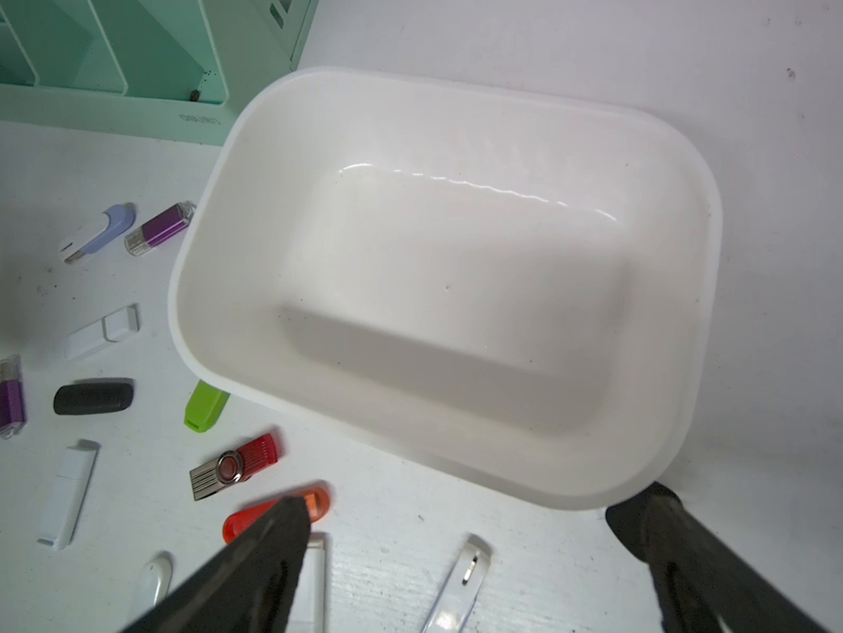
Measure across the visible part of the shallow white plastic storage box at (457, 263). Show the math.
Actual size ≈ 25.0 cm
Endpoints: (209, 180), (704, 347)
Size in the image = √((704 - 209)² + (347 - 180)²) = 522 px
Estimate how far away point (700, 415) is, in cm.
19.0
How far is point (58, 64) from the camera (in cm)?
28.6
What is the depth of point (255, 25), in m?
0.245
